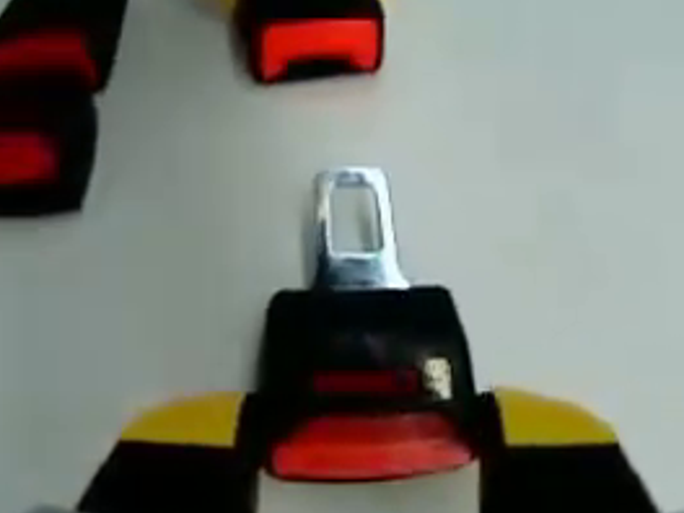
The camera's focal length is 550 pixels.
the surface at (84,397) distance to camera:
0.14 metres
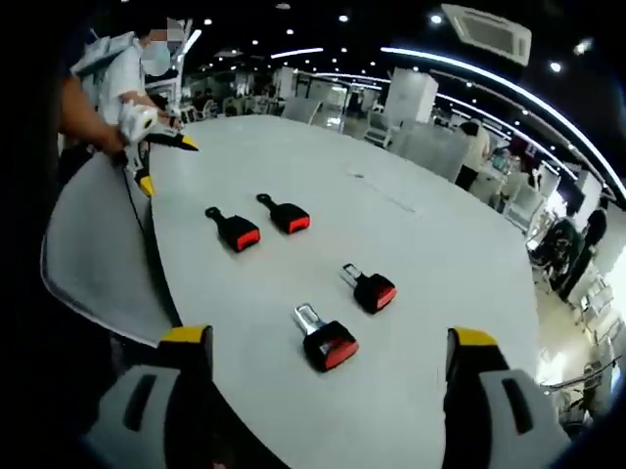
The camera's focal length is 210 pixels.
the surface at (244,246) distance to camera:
0.32 metres
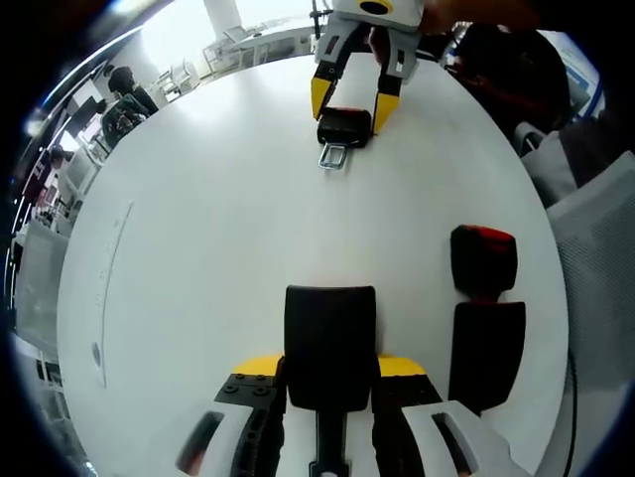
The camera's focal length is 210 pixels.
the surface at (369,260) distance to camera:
0.15 metres
